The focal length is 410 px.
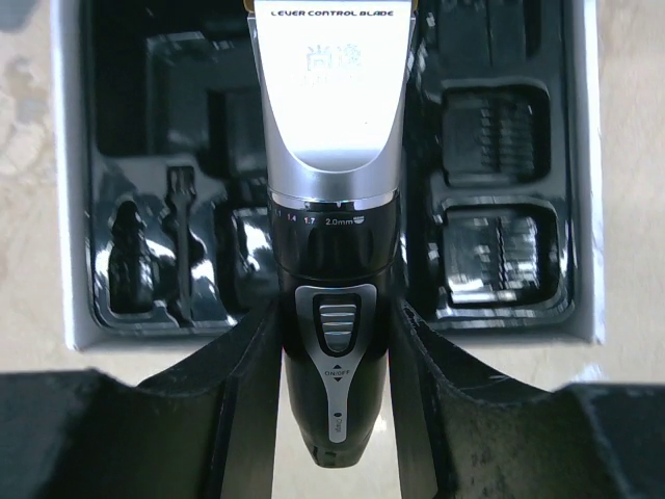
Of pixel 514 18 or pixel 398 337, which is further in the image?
pixel 514 18

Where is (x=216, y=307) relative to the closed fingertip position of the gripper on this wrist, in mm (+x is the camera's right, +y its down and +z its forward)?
(-65, 9, 67)

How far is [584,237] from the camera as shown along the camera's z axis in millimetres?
197

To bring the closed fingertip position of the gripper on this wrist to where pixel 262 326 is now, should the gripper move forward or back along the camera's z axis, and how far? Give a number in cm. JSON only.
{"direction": "back", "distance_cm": 4.6}

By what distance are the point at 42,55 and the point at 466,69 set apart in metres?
0.279

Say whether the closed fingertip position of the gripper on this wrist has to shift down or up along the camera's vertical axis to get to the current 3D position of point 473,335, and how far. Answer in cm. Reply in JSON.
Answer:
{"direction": "down", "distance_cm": 2.2}

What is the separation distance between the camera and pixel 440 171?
0.208 meters

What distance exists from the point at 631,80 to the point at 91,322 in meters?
0.344

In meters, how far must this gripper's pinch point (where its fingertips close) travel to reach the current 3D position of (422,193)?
0.089

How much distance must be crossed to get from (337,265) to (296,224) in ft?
0.053

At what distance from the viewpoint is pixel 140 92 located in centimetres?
23.6

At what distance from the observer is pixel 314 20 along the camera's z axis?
0.097 metres

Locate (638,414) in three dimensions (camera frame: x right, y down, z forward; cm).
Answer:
(2.3, 1.2, 3.2)

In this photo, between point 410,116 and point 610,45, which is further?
point 610,45

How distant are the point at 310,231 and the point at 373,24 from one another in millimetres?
53

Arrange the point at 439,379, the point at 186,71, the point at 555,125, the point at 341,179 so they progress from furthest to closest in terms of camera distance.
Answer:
the point at 186,71
the point at 555,125
the point at 341,179
the point at 439,379

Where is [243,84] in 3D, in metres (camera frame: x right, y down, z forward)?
(-0.058, -0.101, 0.241)

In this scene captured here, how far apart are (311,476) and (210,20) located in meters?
0.292

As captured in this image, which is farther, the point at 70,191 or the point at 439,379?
the point at 70,191

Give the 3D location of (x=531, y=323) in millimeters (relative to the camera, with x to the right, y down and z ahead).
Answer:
(95, 34, 203)

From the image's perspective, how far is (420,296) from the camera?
20.9 centimetres

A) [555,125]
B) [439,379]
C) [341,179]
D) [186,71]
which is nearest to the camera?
[439,379]

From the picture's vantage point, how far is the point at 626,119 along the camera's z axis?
249 millimetres

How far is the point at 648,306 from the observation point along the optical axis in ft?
0.822

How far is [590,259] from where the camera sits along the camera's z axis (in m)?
0.196

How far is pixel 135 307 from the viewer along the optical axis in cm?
21.7

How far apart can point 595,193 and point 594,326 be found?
0.209 ft
